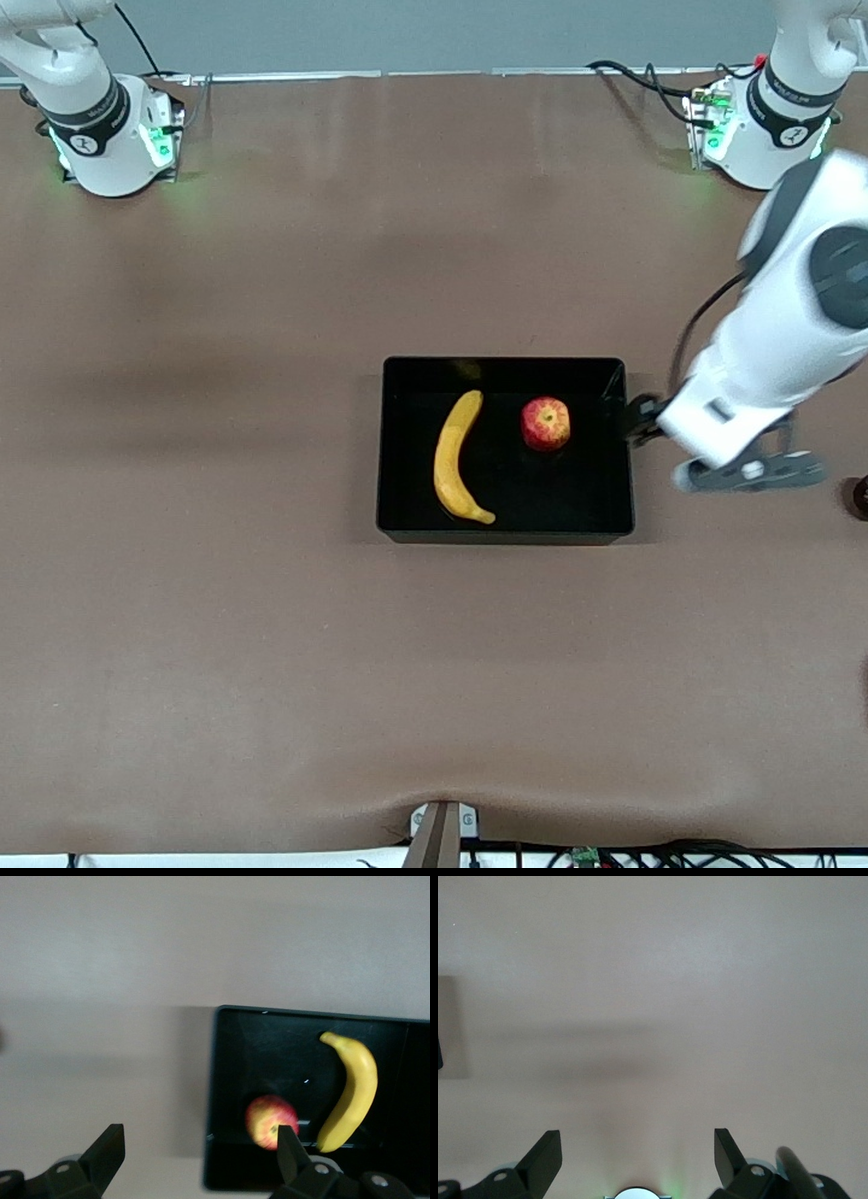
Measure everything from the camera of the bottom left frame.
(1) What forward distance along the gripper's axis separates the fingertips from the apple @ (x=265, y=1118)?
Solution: Close to 7.3 inches.
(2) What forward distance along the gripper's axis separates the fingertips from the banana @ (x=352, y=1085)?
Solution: Close to 8.7 inches.
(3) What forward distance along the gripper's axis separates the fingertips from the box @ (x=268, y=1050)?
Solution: Close to 9.4 inches.
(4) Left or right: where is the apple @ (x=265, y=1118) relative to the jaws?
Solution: For the apple @ (x=265, y=1118), it's right.
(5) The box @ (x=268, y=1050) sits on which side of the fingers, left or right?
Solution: Right, no doubt.
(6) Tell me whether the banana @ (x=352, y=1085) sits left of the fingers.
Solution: no
